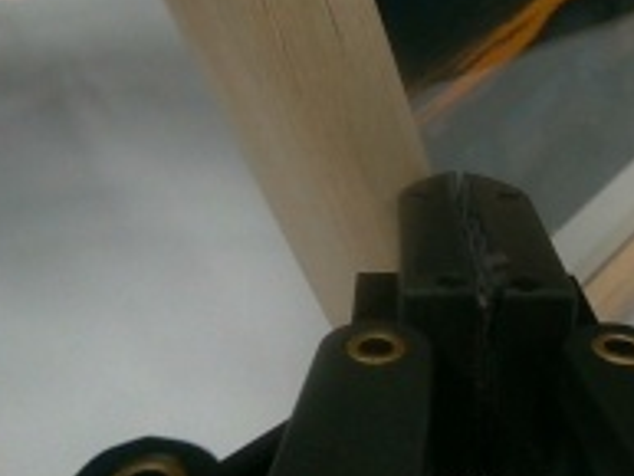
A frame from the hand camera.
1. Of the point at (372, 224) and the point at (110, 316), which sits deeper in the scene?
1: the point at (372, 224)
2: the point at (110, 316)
2
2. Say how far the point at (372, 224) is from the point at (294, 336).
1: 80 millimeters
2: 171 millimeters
1
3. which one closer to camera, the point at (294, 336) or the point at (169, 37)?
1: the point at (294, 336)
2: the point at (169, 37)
1
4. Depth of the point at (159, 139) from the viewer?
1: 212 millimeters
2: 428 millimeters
1
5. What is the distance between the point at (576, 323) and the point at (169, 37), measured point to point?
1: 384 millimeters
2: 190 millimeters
2
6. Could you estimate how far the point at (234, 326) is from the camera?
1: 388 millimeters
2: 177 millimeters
2
